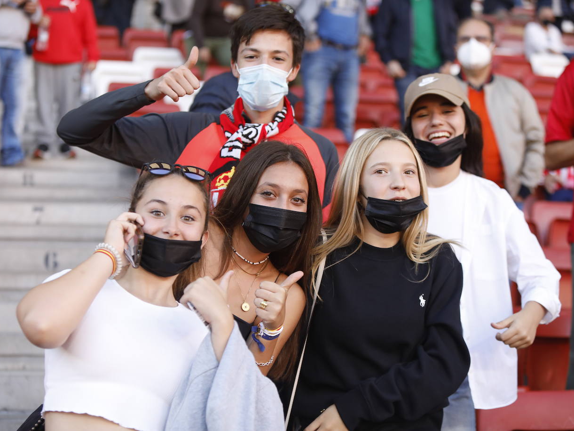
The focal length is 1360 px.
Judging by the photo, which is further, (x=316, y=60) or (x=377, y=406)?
(x=316, y=60)

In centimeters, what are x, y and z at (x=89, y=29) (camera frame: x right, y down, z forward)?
(-182, -171, 1248)

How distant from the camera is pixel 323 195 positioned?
5.31 metres

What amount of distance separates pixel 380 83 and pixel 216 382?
1209 centimetres

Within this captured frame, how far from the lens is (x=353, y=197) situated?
15.2ft

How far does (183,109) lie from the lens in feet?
34.5

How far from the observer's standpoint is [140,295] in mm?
3810

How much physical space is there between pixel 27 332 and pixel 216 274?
134cm

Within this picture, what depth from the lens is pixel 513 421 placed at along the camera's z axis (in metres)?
5.08

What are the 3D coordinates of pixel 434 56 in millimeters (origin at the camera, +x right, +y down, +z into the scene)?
(1263, -1366, 11704)

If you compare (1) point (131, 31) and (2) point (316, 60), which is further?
(1) point (131, 31)

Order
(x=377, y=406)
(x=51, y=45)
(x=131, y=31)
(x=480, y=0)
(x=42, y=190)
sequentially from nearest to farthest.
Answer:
(x=377, y=406)
(x=42, y=190)
(x=51, y=45)
(x=131, y=31)
(x=480, y=0)

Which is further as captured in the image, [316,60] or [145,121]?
[316,60]

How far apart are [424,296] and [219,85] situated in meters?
2.73

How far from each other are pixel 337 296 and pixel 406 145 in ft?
2.30

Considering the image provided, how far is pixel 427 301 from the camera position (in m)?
4.40

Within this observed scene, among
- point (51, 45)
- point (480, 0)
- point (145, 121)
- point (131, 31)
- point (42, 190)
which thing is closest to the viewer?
point (145, 121)

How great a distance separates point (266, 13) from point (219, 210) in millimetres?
1077

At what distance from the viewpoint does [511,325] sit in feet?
15.2

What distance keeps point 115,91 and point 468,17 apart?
8.40 m

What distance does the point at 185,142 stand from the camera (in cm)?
526

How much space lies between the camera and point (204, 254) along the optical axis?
449cm

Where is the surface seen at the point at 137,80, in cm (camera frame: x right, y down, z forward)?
(-141, -127, 1284)
